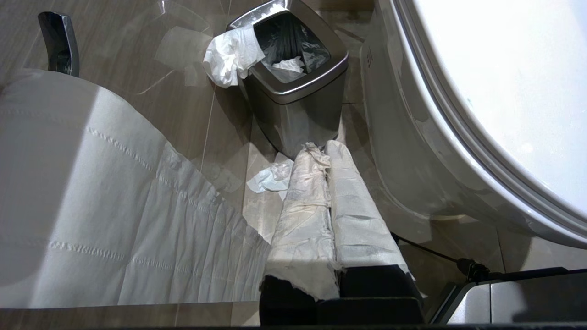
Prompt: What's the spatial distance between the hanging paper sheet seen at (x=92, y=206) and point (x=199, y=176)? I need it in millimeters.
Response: roughly 120 mm

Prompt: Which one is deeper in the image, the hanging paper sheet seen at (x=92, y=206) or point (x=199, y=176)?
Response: Point (x=199, y=176) is deeper.

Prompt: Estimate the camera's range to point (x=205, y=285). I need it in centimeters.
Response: Roughly 28.7 cm.

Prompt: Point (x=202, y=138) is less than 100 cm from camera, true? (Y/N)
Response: Y

